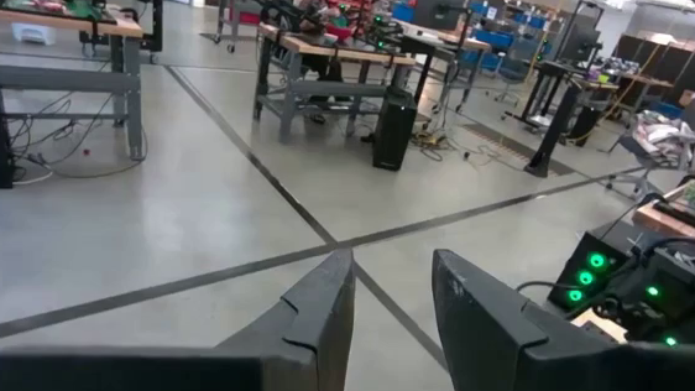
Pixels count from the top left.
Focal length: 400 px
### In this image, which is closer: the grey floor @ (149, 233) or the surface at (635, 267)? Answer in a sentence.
Pretty sure it's the surface at (635, 267).

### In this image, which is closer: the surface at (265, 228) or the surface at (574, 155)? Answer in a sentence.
Pretty sure it's the surface at (265, 228).

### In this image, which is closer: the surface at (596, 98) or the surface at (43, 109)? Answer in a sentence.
Pretty sure it's the surface at (43, 109).

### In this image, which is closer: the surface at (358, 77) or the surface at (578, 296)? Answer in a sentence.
Pretty sure it's the surface at (578, 296).

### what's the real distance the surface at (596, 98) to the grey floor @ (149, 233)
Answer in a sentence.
I get 19.9 ft.

